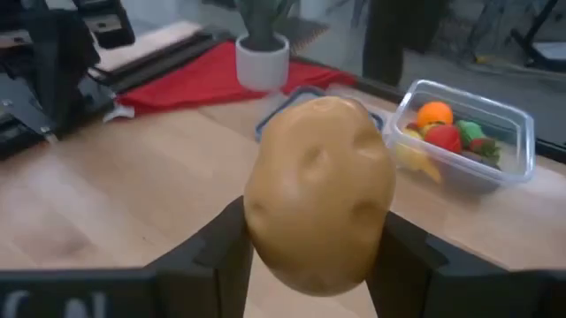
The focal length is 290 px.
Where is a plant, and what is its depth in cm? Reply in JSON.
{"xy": [263, 60], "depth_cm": 50.0}
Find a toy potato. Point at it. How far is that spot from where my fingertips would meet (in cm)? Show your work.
Where the fingertips would meet: at (310, 207), depth ≈ 10.9 cm
Toy potato: at (320, 194), depth ≈ 7.7 cm
Ahead = object depth - fingertip depth = 7.7 - 10.9 = -3.2 cm
Right of the fingertips ≈ -0.1 cm
Down from the fingertips ≈ -0.9 cm
Total distance = √(ahead² + right² + down²) = √((-3.2)² + (-0.1)² + (-0.9)²) = 3.3 cm
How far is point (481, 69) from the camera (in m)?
2.438
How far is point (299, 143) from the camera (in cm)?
8.0
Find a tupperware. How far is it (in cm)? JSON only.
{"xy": [468, 137], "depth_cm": 42.4}
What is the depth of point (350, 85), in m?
0.559
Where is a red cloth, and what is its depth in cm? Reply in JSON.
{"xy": [203, 81], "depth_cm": 54.8}
